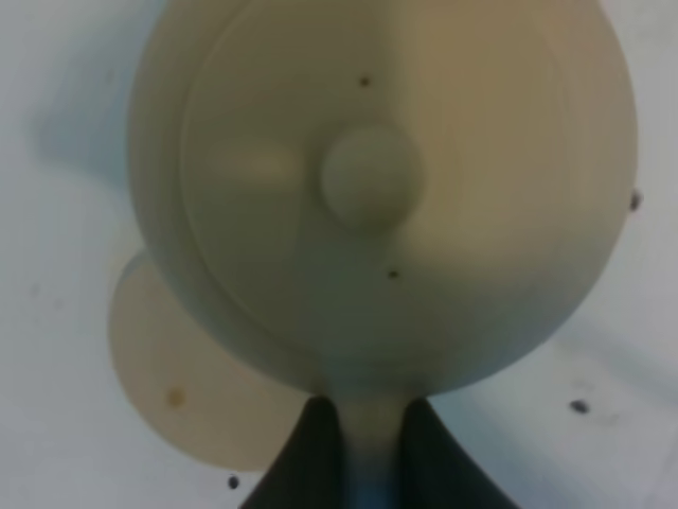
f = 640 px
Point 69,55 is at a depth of 28 cm.
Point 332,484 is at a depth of 10 cm.
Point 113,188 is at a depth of 29 cm.
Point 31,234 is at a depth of 31 cm.
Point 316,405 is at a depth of 12 cm.
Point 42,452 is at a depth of 36 cm.
